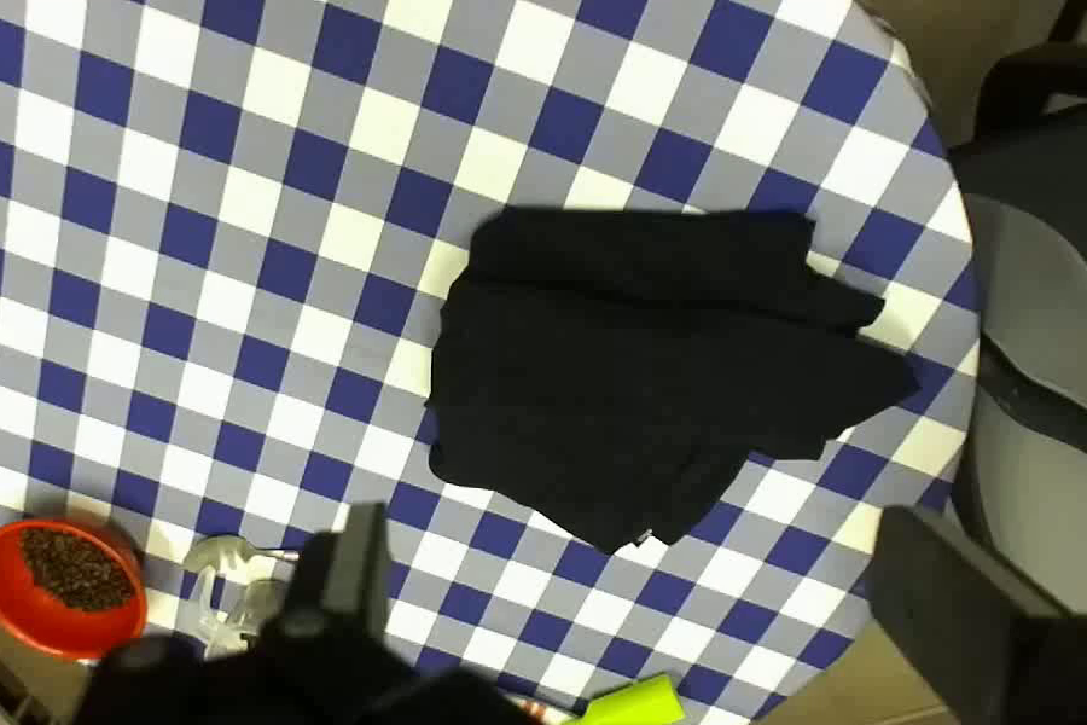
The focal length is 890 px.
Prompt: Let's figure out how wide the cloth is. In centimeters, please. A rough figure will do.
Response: approximately 38 centimetres

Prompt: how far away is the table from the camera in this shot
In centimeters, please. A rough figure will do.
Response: approximately 74 centimetres

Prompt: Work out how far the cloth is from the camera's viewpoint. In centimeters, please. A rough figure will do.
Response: approximately 69 centimetres

